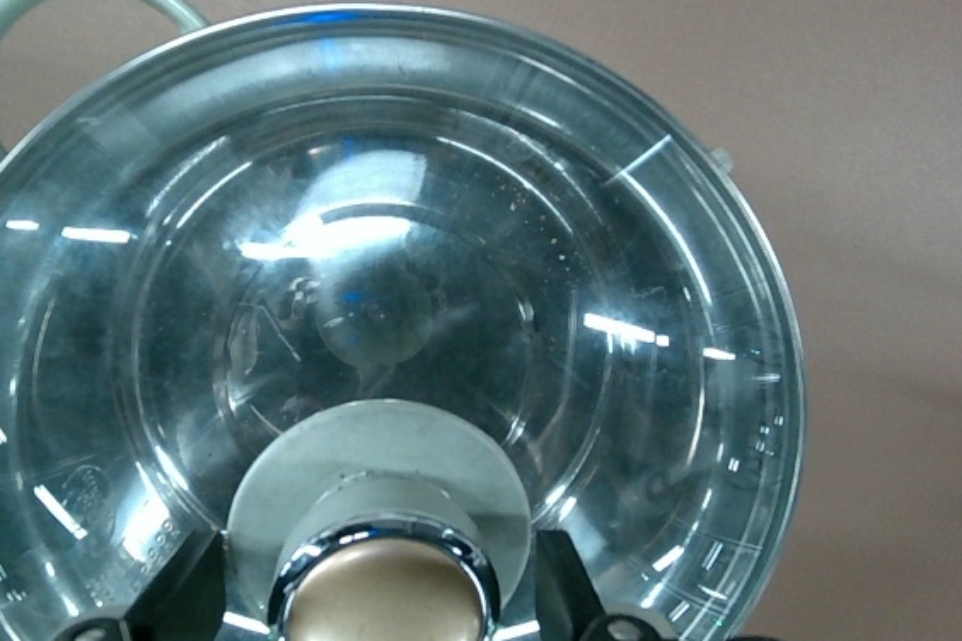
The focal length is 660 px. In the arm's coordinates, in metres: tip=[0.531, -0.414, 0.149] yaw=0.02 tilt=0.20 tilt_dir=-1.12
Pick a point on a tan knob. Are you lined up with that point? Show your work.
Tan knob: pixel (384, 626)
Spot straight below the gripper: (380, 555)
Offset right in the image ≈ 0.000 m
Offset up in the image ≈ 0.012 m (measured in the arm's xy plane; from this camera angle, the point appears below the landing spot)
Image right, in the arm's axes = (cos(yaw), sin(yaw)) = (cos(0.02), sin(0.02)) = (1.000, 0.020)
Image up, in the arm's axes = (-sin(yaw), cos(yaw)) = (-0.020, 1.000)
Move = offset right × image right + offset up × image up = 0.000 × (1.000, 0.020) + 0.012 × (-0.020, 1.000) = (0.000, 0.012) m
New position = tip + move = (0.531, -0.414) + (0.000, 0.012) = (0.531, -0.402) m
Distance to move = √(0.000² + 0.012²) = 0.012 m
Lined up (within 0.02 m)? 0.012 < 0.02, so yes
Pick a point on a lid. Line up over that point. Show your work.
Lid: pixel (307, 212)
Spot straight below the gripper: (380, 555)
Offset right in the image ≈ -0.017 m
Offset up in the image ≈ 0.079 m
Image right, in the arm's axes = (cos(yaw), sin(yaw)) = (cos(0.02), sin(0.02)) = (1.000, 0.020)
Image up, in the arm's axes = (-sin(yaw), cos(yaw)) = (-0.020, 1.000)
Move = offset right × image right + offset up × image up = -0.017 × (1.000, 0.020) + 0.079 × (-0.020, 1.000) = (-0.019, 0.079) m
New position = tip + move = (0.531, -0.414) + (-0.019, 0.079) = (0.512, -0.335) m
Distance to move = √((-0.019)² + 0.079²) = 0.081 m
Lined up before moving (within 0.02 m)? 0.081 ≥ 0.02, so no
